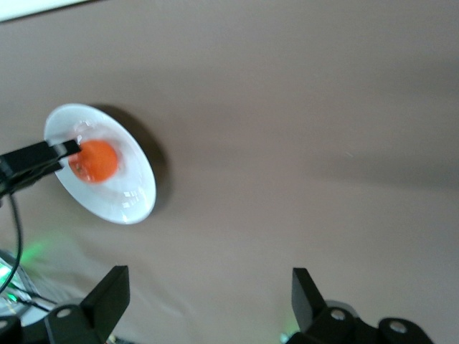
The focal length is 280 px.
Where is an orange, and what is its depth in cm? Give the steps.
Position in the image: (94, 160)
Opposite edges: (79, 177), (111, 145)
Apparent size = sqrt((111 - 79)**2 + (177 - 145)**2) = 45 px
Actual size ~ 7.3 cm
Depth = focal length * actual size / apparent size = 280 * 7.3 / 45 = 45.4 cm
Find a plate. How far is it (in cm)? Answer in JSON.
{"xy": [125, 201], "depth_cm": 51.4}
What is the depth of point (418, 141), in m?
0.313
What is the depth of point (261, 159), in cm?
39.4
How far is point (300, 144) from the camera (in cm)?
36.3
